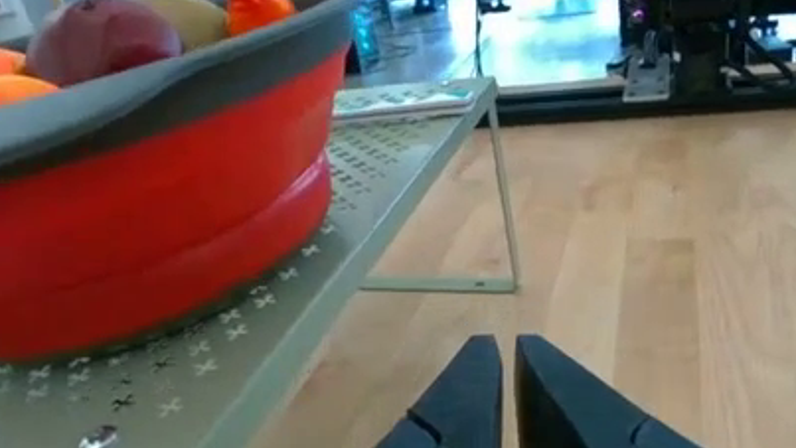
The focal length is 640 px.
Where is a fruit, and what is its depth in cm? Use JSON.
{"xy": [105, 34], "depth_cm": 17.8}
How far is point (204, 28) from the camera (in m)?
0.245
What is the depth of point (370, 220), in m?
0.243
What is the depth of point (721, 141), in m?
0.639
